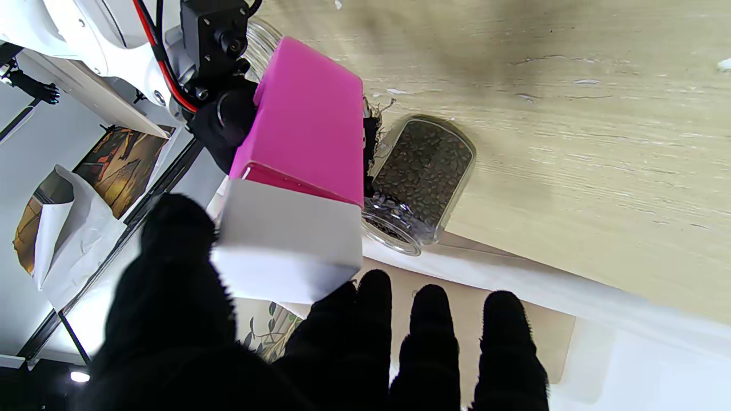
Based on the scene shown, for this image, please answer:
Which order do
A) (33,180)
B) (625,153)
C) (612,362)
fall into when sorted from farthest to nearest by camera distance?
1. (33,180)
2. (612,362)
3. (625,153)

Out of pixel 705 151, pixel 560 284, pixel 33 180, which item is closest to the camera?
pixel 705 151

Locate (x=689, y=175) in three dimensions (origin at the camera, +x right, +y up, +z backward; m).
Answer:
(0.290, 0.031, -0.264)

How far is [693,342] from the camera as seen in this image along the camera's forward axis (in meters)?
0.421

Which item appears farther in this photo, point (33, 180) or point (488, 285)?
point (33, 180)

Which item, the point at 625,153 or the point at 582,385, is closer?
the point at 625,153

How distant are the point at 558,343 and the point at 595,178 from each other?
12.38 inches

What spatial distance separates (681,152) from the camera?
25.0 cm

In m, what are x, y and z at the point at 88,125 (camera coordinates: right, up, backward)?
(-1.869, 0.604, -2.177)

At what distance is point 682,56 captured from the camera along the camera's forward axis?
195 millimetres

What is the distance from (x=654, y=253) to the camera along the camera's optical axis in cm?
37.1

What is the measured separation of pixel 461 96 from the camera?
0.314 meters

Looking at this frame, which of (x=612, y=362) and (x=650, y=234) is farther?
(x=612, y=362)

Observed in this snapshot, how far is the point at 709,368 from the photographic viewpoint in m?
0.400

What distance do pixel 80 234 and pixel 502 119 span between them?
2.296 m

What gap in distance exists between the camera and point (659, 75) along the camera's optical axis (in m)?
0.211

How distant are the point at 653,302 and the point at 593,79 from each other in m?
0.421

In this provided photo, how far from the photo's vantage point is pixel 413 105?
36.6 centimetres

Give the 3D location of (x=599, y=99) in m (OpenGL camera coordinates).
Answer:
(0.198, 0.091, -0.249)

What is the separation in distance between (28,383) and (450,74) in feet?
10.989

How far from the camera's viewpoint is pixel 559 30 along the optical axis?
22.2cm

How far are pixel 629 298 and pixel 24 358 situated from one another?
3341 mm

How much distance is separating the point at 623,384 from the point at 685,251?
219 millimetres
